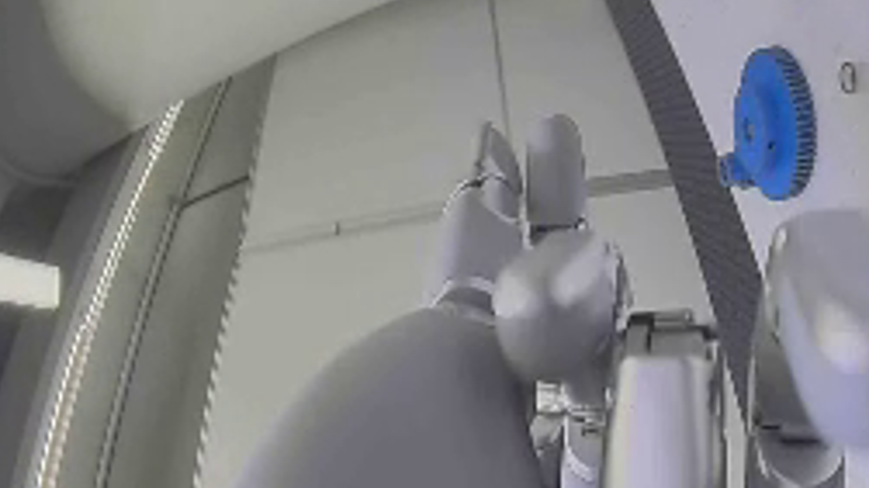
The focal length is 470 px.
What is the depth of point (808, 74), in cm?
16.1
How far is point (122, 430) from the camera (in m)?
1.355
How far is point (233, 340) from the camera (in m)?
1.076
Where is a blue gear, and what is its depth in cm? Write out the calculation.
Location: (773, 150)
Edges: (761, 188), (792, 57)
Apparent size = √((792 - 761)² + (188 - 57)²) = 135 px
Actual size ≈ 5.3 cm
Distance from the camera = focal length · actual size / apparent size = 470 · 5.3 / 135 = 18.5 cm
